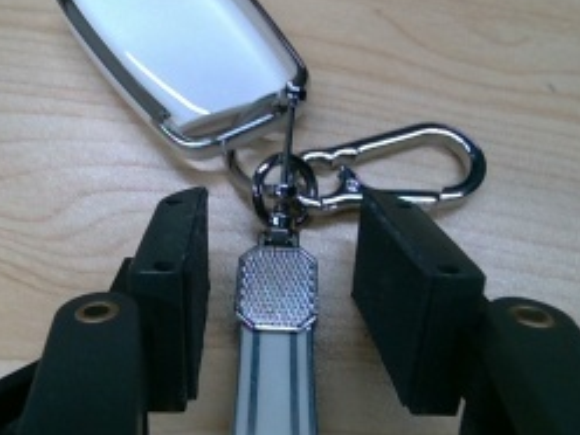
Could you tell me how far apart the surface at x=162, y=22 and the white key fob located at x=185, y=45 really are in mm? Digits only.
9
Work out how far the silver carabiner is from the camera's viewpoint. I need it in mm. Digits only.
124
